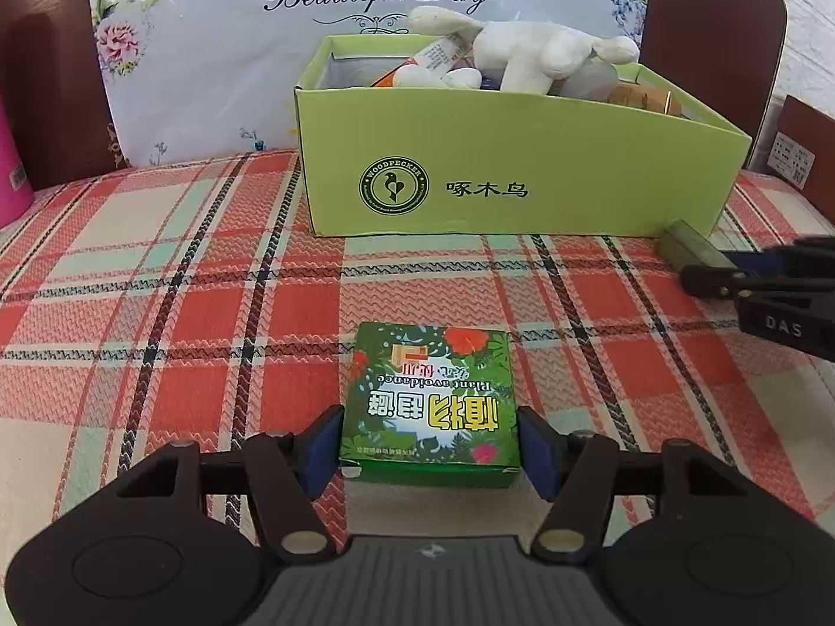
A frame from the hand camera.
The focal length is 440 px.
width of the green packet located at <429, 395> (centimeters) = 5.6
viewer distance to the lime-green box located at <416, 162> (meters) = 0.214
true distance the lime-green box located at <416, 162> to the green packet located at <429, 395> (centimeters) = 12.5
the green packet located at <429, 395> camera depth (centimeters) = 14.5
